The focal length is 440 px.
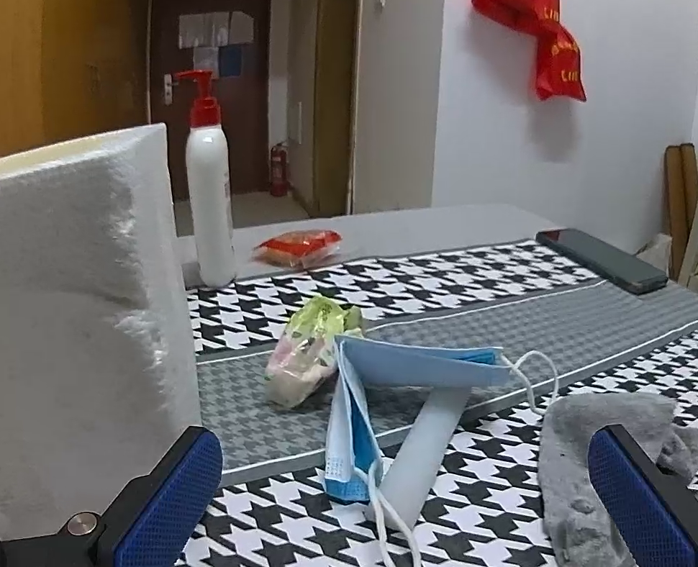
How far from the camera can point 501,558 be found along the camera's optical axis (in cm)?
15.5

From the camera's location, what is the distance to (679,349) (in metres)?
0.287

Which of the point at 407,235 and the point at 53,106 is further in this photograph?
the point at 53,106

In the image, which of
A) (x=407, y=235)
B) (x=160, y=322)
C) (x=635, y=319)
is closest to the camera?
(x=160, y=322)

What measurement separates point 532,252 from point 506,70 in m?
1.145

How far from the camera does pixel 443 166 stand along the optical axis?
4.644 feet

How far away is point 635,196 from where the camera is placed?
5.773 ft

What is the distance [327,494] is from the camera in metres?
0.190

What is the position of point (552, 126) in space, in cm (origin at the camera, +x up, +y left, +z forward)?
(60.1, -74.9, 147.0)

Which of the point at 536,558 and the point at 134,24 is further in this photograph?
the point at 134,24

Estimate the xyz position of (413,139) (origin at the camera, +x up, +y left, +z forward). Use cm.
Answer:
(51.9, -22.2, 152.3)

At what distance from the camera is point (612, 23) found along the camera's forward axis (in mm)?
1350

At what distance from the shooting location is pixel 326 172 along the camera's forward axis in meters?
2.854

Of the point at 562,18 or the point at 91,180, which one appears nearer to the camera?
the point at 91,180

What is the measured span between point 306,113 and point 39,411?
304.9cm

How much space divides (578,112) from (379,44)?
867mm

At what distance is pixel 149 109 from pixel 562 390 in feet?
12.554

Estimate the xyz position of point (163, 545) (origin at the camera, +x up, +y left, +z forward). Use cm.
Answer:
(-5.3, 4.1, 7.5)

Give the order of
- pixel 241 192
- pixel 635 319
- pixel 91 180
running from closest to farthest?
pixel 91 180, pixel 635 319, pixel 241 192

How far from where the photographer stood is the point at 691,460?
0.173 m

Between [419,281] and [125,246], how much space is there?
0.312 meters

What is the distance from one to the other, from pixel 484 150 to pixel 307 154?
5.888 ft

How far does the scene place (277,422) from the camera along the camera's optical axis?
24.2 centimetres
